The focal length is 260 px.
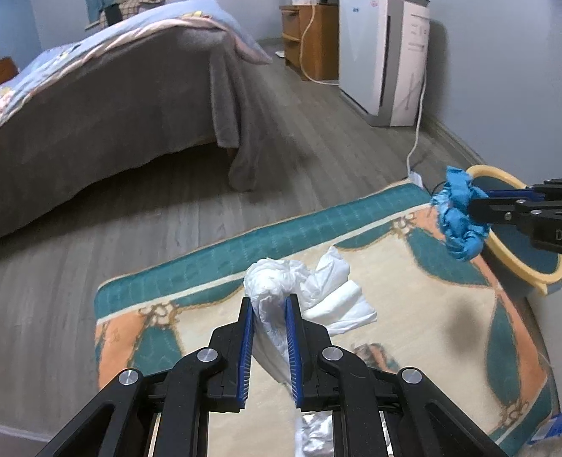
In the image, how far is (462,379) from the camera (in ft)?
0.625

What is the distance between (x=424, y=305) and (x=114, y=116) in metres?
0.763

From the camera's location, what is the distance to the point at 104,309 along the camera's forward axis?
0.261m

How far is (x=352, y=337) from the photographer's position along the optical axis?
0.244 m

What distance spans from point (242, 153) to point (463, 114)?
0.828m

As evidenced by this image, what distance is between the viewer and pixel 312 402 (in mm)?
58

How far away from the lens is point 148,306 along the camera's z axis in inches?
10.33

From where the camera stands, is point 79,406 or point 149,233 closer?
point 79,406

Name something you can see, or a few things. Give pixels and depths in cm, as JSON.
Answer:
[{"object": "silver foil wrapper", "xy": [313, 435], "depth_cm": 17.5}, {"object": "crumpled white tissue", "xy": [290, 288], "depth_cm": 12.3}]

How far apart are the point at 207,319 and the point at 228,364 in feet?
0.683

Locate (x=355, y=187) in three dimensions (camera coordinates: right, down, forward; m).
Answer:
(0.215, -0.120, 0.730)

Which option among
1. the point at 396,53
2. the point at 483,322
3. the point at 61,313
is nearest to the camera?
the point at 483,322

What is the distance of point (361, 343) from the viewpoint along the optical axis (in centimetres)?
23.9

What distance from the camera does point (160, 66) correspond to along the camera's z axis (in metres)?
0.487

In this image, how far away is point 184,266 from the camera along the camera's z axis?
294 millimetres

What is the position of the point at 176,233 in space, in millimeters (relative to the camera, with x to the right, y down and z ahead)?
(-275, 13, 648)

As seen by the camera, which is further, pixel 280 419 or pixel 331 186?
pixel 331 186

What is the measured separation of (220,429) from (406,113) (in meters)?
1.174
